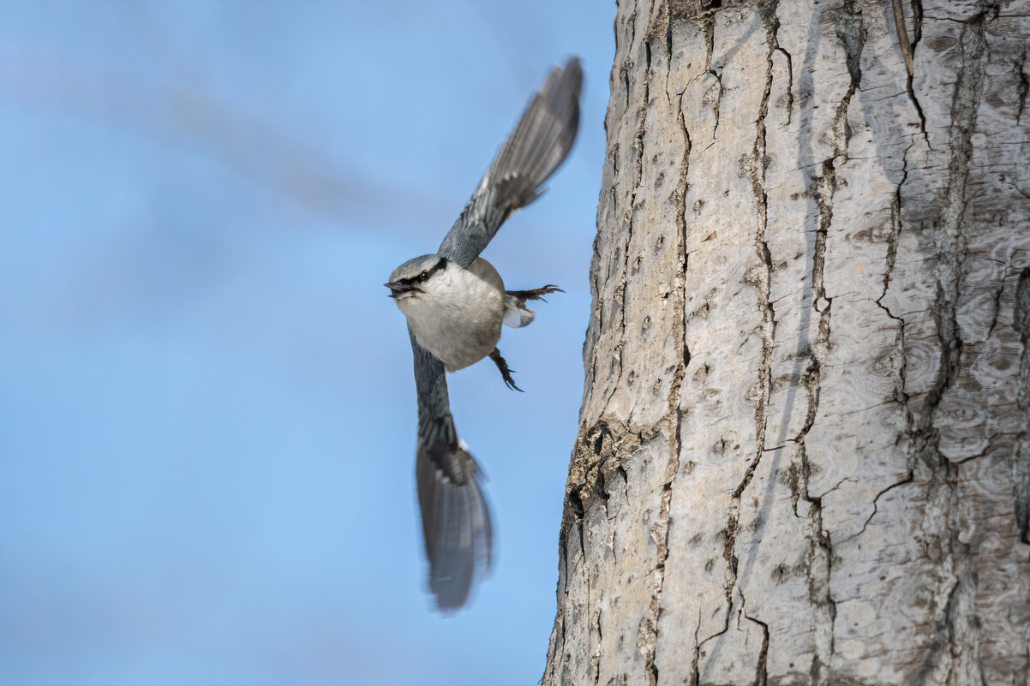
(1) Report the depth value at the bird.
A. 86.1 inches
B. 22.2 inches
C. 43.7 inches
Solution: B. 22.2 inches
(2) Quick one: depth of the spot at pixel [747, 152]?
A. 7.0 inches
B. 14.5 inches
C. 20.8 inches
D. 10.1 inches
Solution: B. 14.5 inches
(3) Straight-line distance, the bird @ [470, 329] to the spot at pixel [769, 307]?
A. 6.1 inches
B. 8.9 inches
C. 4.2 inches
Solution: B. 8.9 inches
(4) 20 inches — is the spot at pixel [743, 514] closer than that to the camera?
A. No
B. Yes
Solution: B. Yes
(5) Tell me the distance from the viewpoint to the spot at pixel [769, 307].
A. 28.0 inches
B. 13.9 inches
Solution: B. 13.9 inches
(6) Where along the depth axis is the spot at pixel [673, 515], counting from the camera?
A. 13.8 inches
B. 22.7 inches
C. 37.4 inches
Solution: A. 13.8 inches
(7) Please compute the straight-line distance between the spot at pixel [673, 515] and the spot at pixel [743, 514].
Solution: 0.7 inches
